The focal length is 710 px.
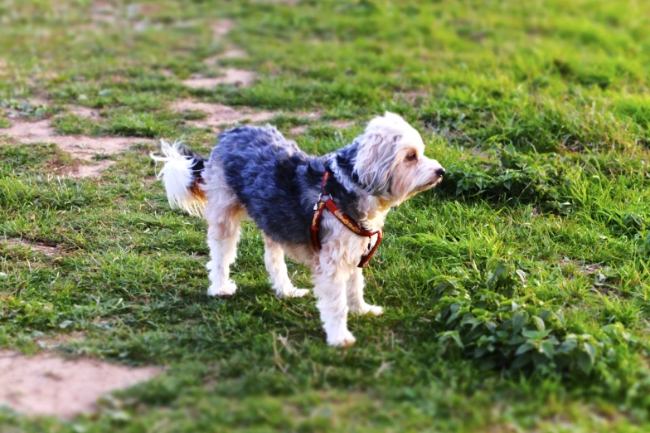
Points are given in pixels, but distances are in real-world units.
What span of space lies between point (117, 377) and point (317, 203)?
5.34ft

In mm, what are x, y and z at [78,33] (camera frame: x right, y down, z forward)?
(-4145, -3072, 11992)

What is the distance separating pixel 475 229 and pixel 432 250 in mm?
520

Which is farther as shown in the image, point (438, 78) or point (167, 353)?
point (438, 78)

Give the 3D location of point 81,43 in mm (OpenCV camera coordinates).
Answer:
(-3897, -2768, 11430)

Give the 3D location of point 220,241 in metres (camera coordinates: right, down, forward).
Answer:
(-0.77, 0.19, 5.28)

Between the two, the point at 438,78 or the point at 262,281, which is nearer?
the point at 262,281

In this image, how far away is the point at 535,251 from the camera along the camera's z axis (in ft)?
18.9

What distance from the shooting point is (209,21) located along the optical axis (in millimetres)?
12766

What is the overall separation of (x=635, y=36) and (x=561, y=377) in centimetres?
956

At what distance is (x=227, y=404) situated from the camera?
3896 mm

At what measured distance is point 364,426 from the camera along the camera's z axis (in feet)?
12.1

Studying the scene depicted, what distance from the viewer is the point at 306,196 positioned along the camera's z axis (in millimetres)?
4746

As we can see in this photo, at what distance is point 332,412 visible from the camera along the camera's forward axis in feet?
12.5

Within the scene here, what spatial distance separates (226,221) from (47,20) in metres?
9.24

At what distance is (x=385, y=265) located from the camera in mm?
5688

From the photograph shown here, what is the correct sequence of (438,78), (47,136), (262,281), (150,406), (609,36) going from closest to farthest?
(150,406)
(262,281)
(47,136)
(438,78)
(609,36)

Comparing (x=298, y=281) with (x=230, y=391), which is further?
(x=298, y=281)

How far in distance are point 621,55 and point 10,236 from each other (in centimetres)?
879

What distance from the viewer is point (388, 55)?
10570mm

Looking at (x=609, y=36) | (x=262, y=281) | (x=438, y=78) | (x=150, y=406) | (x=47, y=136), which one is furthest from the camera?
(x=609, y=36)

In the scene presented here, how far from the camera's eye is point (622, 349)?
425 centimetres

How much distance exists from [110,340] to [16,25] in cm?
972
